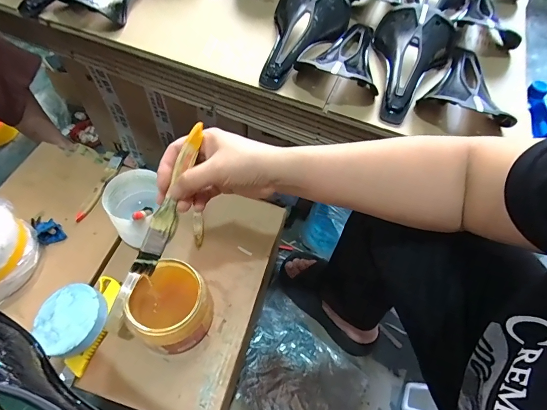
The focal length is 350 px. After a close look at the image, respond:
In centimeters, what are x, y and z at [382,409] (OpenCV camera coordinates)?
(21.4, 40.1, 68.1)

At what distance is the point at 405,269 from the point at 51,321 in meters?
0.469

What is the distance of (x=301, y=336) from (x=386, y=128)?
0.477 meters

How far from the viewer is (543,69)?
4.406 ft

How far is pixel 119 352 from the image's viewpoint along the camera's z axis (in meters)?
0.482

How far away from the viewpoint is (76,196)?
23.68 inches

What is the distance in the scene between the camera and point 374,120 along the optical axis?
49.9cm

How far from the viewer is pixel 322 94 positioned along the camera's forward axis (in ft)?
1.840

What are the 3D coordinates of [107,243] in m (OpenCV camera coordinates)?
(-0.276, 0.064, 0.577)

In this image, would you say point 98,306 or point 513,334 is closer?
point 513,334

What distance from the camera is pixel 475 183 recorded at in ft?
1.055

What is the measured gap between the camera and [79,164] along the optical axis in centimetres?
64.2

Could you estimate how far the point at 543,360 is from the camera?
0.245 m

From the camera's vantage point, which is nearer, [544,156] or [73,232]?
[544,156]

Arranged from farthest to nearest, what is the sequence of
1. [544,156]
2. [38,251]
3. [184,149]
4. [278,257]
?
1. [278,257]
2. [38,251]
3. [184,149]
4. [544,156]

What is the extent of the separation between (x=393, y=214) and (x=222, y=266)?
309 millimetres

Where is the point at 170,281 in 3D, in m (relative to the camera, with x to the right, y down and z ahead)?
(-0.144, 0.106, 0.483)

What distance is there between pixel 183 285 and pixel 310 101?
1.052ft

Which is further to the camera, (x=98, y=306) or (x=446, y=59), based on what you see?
(x=446, y=59)

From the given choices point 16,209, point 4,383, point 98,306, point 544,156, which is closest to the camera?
point 4,383

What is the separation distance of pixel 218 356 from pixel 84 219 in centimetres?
31.9

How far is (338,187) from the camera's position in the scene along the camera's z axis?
0.352 m

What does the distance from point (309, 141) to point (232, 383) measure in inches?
19.42
